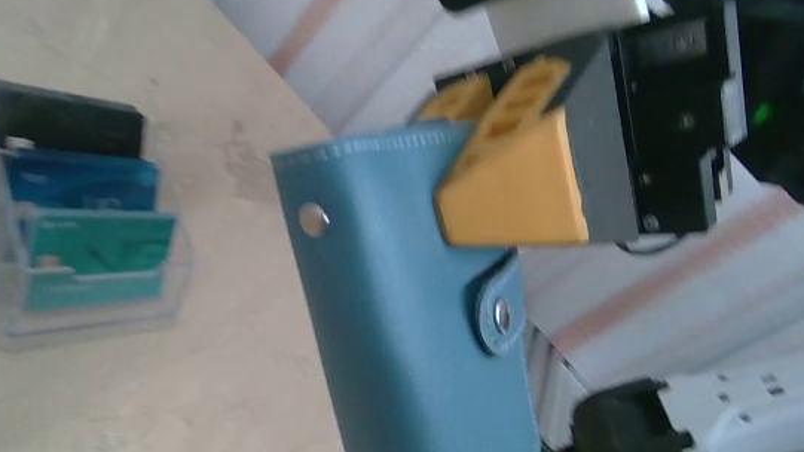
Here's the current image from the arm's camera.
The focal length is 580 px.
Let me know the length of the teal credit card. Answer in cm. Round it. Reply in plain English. Approximately 8 cm.
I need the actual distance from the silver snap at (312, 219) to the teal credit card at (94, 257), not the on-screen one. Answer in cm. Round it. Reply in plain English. About 23 cm apart.
